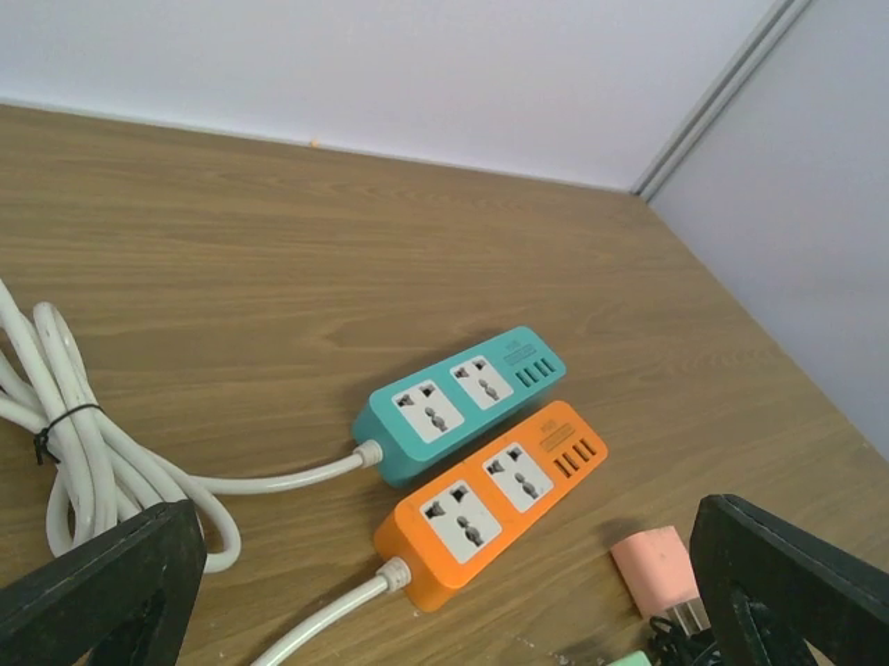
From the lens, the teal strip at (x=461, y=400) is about 0.326 m away.
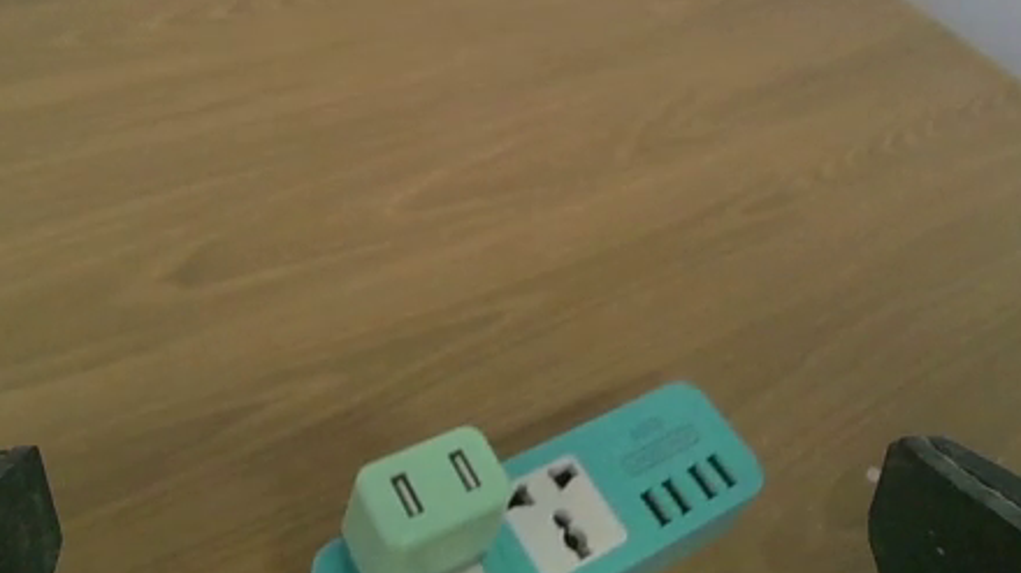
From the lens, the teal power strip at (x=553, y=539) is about 0.289 m away.
